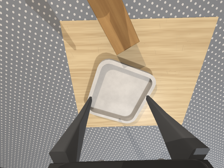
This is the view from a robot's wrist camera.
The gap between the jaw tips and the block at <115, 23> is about 10.6 cm.
